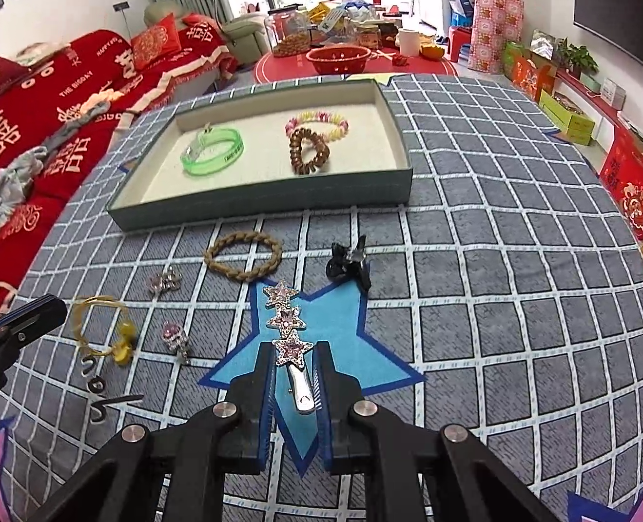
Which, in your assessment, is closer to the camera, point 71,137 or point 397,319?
point 397,319

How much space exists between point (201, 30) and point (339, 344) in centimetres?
228.9

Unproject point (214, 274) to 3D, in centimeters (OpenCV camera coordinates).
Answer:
(-8.1, 1.0, 21.8)

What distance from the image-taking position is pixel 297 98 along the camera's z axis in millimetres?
352

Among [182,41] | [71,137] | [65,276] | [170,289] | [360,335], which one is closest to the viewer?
[360,335]

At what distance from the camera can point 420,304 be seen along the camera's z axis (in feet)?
0.60

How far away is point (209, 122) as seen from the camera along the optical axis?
1.223ft

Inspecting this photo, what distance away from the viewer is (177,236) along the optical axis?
0.25 meters

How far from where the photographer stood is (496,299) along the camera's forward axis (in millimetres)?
178

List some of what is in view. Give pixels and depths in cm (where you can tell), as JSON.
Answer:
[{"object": "star hair clip", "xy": [286, 331], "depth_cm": 13.3}, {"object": "braided bracelet", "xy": [244, 255]}]

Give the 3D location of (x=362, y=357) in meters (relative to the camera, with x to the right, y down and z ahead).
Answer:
(0.025, 0.056, 0.168)

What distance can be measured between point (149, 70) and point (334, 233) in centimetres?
183.4

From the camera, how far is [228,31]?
1738mm

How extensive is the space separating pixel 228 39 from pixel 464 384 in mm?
2560

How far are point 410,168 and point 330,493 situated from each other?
217 mm

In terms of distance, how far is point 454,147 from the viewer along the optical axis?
0.921ft

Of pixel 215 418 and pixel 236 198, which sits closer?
pixel 215 418

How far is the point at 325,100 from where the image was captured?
1.161 ft
